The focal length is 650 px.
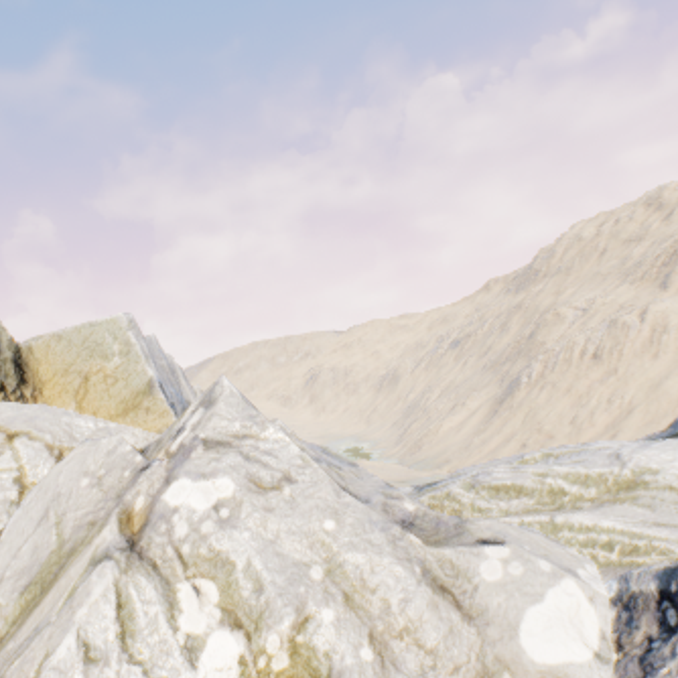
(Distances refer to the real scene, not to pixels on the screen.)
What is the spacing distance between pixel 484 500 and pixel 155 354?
9.46 m

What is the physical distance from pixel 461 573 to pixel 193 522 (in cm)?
247

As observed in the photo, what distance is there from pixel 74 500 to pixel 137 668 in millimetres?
2966

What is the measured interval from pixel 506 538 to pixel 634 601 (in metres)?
1.90

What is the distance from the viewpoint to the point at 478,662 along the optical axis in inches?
209

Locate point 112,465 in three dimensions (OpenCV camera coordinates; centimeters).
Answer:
(-275, 150, 764)

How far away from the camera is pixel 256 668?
540cm

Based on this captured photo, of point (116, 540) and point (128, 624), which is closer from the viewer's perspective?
point (128, 624)

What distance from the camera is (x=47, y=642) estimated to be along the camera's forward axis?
533 cm

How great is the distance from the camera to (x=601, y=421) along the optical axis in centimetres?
6437

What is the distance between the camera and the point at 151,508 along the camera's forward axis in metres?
6.67

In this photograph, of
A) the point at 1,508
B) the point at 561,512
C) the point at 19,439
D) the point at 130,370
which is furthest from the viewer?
the point at 130,370

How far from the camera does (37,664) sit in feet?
16.8

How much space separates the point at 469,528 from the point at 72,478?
4652mm

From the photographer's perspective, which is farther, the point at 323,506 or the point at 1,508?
the point at 1,508

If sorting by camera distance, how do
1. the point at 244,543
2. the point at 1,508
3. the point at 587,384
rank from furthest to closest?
1. the point at 587,384
2. the point at 1,508
3. the point at 244,543

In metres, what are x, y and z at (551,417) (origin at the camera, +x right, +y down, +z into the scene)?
(20.68, 7.51, 70.52)

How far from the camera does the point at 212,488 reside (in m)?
6.65

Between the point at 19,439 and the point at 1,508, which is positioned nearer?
the point at 1,508

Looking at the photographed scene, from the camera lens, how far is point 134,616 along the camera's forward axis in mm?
5411

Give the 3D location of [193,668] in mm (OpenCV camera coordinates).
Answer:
(-1170, 2530, 5204)

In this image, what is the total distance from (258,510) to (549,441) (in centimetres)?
6339

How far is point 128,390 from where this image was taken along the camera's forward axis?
53.4ft
